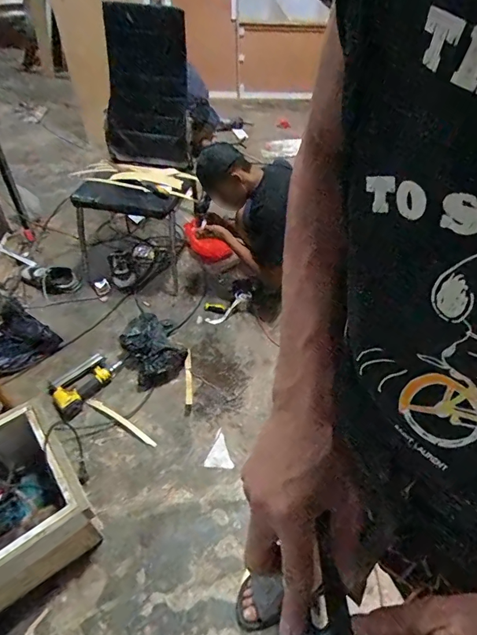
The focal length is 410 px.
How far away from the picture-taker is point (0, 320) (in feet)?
5.88

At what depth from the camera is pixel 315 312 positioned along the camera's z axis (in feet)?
1.14

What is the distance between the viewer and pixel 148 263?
2.04 m

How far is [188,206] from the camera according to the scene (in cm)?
214.9

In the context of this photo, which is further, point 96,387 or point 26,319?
point 26,319

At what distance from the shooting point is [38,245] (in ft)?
7.20

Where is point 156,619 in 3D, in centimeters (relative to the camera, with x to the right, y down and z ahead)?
(-20.1, 74.2, 101.6)

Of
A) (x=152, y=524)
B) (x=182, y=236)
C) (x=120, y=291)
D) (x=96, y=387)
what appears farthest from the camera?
(x=182, y=236)

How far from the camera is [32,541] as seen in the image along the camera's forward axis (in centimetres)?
93.2

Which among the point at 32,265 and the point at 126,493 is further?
the point at 32,265

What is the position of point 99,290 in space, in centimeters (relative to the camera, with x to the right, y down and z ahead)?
(-64.1, -12.5, 190.9)

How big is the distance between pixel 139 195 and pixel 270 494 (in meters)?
1.53

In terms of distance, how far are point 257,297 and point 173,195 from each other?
553 millimetres

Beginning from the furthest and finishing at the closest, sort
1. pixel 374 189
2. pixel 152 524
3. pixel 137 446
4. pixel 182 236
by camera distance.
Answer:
pixel 182 236 > pixel 137 446 > pixel 152 524 > pixel 374 189

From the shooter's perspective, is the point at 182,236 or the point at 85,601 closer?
the point at 85,601

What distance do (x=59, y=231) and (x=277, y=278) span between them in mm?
1223

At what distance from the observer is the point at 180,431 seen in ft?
4.59

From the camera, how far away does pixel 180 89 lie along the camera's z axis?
1.79 m

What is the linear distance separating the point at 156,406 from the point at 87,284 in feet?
2.50

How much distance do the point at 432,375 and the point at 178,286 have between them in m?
1.72

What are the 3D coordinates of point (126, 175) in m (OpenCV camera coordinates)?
(-0.481, -0.613, 1.784)

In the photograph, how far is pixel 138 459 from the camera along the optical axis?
4.345 ft

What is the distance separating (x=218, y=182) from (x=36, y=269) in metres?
1.03
